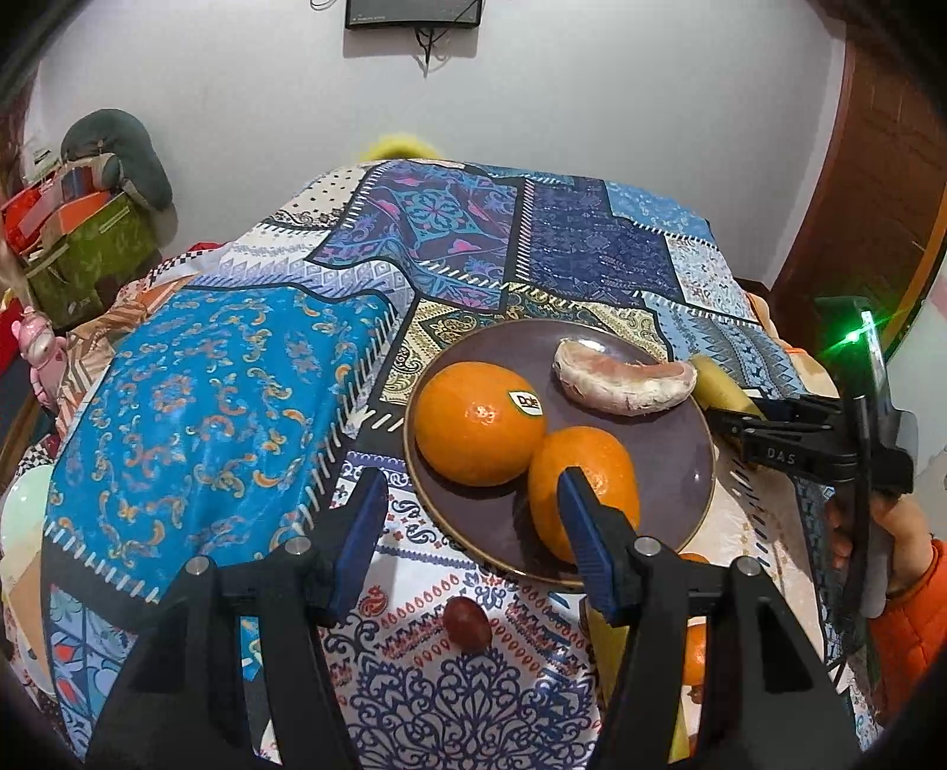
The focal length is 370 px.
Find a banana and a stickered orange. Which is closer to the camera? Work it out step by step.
Banana: at (720, 388), depth ≈ 23.5 cm
Stickered orange: at (477, 424), depth ≈ 15.9 cm
Depths: 15.9 < 23.5
Closer to the camera: stickered orange
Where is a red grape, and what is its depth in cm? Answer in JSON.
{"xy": [468, 622], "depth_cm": 13.2}
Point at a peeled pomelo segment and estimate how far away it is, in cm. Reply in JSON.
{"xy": [625, 379], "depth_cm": 22.4}
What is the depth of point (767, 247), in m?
1.498
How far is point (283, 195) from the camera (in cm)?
103.1
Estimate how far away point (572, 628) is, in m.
0.142
